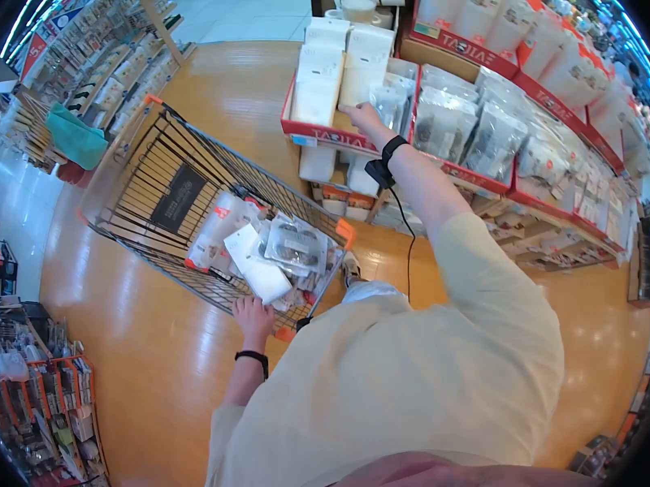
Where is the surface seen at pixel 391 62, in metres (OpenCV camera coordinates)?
(0.232, -0.603, 0.654)

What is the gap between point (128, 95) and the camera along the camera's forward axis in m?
1.483

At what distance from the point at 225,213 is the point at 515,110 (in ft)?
3.782

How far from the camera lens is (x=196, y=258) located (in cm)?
89.6

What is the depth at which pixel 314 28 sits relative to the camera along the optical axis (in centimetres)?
57.2

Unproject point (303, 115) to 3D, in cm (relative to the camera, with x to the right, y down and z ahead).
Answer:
(-6.7, -41.5, 73.3)

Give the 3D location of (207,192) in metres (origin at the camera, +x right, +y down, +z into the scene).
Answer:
(-0.521, -0.222, 1.006)

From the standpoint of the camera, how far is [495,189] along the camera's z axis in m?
0.701

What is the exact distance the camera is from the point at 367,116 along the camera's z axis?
1.617ft

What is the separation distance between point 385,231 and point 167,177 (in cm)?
124.1

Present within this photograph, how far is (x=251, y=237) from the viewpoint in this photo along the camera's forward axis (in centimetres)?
92.2

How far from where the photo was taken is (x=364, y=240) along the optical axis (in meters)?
1.531

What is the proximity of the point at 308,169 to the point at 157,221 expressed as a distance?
662 mm

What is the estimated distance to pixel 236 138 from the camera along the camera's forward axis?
1390mm

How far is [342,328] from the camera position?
0.367 metres

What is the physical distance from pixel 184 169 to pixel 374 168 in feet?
2.444

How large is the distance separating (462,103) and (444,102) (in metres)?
0.069
